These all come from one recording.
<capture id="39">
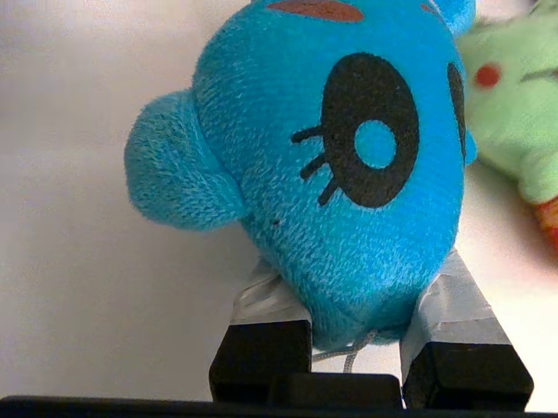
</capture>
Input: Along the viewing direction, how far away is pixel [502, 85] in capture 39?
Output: roughly 8.2 inches
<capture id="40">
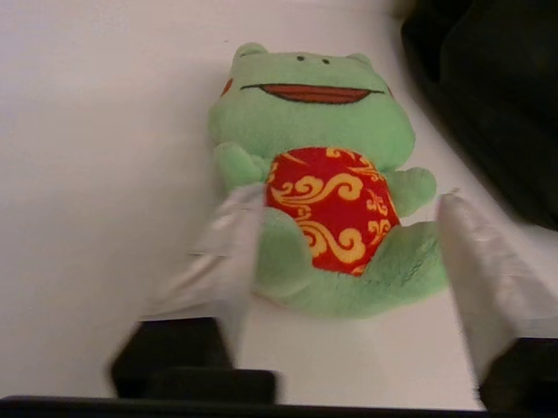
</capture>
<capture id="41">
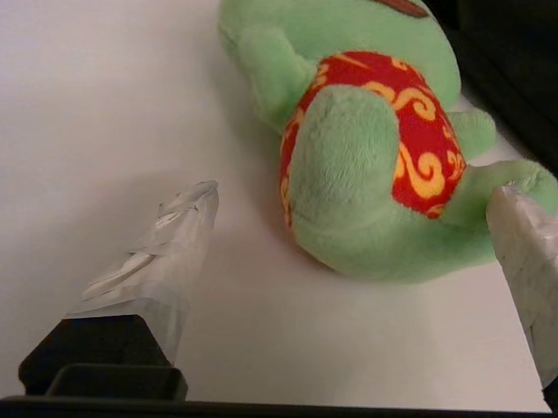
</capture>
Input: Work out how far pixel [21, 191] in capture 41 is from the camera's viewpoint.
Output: roughly 6.3 inches
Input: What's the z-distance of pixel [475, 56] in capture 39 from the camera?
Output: roughly 8.7 inches
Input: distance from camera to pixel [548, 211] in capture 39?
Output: roughly 8.0 inches
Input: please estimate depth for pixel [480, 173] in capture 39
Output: roughly 9.1 inches
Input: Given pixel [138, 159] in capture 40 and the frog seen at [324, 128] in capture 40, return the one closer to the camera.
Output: the frog seen at [324, 128] in capture 40
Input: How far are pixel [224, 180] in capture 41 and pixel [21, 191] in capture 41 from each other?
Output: roughly 3.2 inches
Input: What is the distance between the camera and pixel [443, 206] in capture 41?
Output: roughly 5.5 inches
